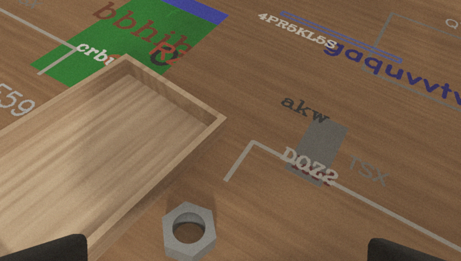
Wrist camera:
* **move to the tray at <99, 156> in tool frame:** Left 0.077 m, up 0.023 m and forward 0.081 m.
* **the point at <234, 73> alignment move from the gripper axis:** Right 0.004 m and up 0.077 m.
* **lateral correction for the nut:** Left.
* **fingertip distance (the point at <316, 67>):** 0.198 m.
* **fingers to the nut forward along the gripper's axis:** 0.055 m.
